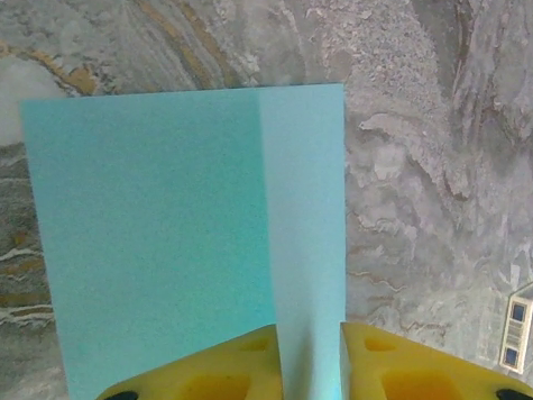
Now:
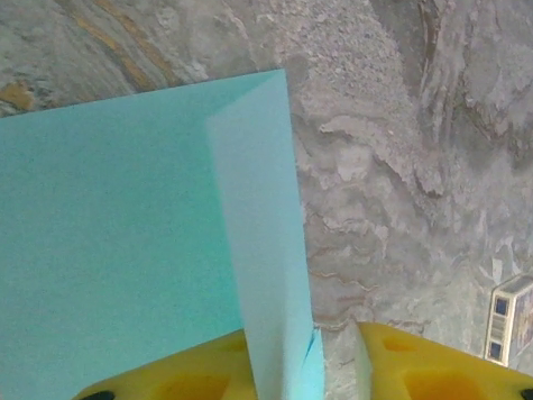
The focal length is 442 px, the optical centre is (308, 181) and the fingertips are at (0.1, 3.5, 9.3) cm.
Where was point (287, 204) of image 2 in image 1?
[330, 203]
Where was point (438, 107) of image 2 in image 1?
[468, 109]
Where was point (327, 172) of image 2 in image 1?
[364, 170]
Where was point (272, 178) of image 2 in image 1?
[317, 173]
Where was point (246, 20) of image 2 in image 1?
[297, 14]
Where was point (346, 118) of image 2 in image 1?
[384, 116]
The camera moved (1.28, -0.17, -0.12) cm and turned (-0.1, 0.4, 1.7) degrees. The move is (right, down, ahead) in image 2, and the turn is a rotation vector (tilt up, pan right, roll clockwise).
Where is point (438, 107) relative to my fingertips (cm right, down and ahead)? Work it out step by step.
In image 1: (468, 109)
Lens distortion: small
Without the rotation = (468, 109) rotated by (0.1, -0.4, -1.7) degrees = (462, 104)
Parallax in x = 462 - 438 = 24 px
Pixels from centre = 462 - 308 = 154 px
Depth = (focal length × move right - pixels from centre × move ahead) / parallax = (442 × 1.28 - 154 × (-0.12)) / 24 = (565.76 - (-18.48)) / 24 = 584.24 / 24 = 24.3 cm
Right of the camera = (x - centre x) × depth / focal length = (438 - 308) × 24.3 / 442 = 7.1 cm
Down from the camera = (y - centre y) × depth / focal length = (107 - 181) × 24.3 / 442 = -4.1 cm
Offset = (right, down, depth) - fingertips = (7.1, -4.1, 24.3) - (0.1, 3.5, 9.3) = (7.0, -7.6, 15.0) cm
Between the fingers? no
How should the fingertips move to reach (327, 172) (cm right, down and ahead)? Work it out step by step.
In image 1: (364, 170)
Lens distortion: small
Without the rotation = (364, 170) rotated by (0.1, -0.4, -1.7) degrees = (361, 168)
Parallax in x = 361 - 327 = 34 px
Pixels from centre = 361 - 308 = 53 px
Depth = (focal length × move right - pixels from centre × move ahead) / parallax = (442 × 1.28 - 53 × (-0.12)) / 34 = (565.76 - (-6.36)) / 34 = 572.12 / 34 = 16.8 cm
Right of the camera = (x - centre x) × depth / focal length = (327 - 308) × 16.8 / 442 = 0.7 cm
Down from the camera = (y - centre y) × depth / focal length = (172 - 181) × 16.8 / 442 = -0.3 cm
Offset = (right, down, depth) - fingertips = (0.7, -0.3, 16.8) - (0.1, 3.5, 9.3) = (0.6, -3.8, 7.5) cm
Between the fingers? no
